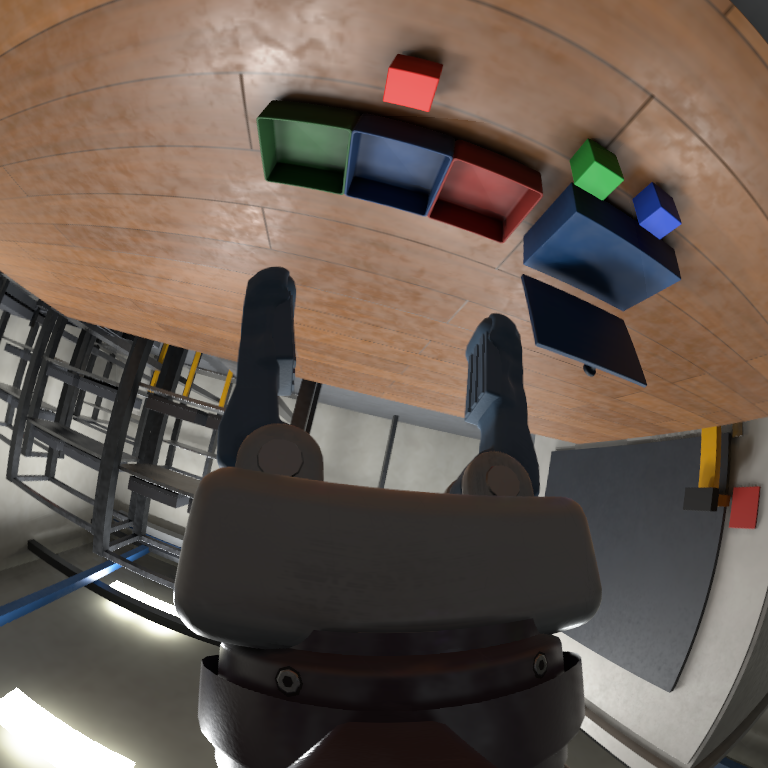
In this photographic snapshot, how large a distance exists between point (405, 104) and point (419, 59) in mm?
57

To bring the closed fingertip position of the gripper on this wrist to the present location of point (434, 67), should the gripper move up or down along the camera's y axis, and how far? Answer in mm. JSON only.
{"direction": "up", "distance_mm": 290}

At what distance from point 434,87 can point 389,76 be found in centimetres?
4.5

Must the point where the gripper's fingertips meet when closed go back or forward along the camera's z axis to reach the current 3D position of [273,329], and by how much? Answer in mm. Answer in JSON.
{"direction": "back", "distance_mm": 31}

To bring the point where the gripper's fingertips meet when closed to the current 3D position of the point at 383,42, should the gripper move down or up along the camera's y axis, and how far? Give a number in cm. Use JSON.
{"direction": "up", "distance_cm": 32.3}

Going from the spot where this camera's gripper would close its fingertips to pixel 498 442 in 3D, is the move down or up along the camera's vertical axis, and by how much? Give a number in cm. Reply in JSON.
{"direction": "down", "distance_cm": 4.1}

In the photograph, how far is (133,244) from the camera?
698 mm

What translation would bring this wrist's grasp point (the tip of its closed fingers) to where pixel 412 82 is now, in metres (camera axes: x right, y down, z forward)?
(0.026, -0.266, 0.118)

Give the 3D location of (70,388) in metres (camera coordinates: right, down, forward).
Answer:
(-3.588, 0.052, 2.744)

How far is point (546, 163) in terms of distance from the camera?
332 mm

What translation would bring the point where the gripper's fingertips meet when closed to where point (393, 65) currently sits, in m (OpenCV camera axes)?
(0.008, -0.279, 0.105)

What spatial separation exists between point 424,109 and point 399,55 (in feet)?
0.229

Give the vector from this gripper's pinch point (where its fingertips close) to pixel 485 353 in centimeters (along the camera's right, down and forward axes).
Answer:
(3.2, 1.5, -1.3)

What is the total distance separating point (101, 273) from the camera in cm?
90.3

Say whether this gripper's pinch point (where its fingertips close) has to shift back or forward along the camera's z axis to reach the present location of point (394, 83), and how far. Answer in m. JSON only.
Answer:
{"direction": "forward", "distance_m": 0.122}

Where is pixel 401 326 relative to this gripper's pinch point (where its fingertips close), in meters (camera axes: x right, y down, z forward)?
(0.047, -0.134, 0.818)

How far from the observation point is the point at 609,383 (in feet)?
3.152

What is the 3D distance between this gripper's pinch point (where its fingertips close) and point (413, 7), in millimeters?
334

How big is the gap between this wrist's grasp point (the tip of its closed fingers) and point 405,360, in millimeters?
1101

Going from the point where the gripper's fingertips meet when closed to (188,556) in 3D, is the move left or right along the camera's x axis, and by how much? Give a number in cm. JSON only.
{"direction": "left", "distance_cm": 2.8}
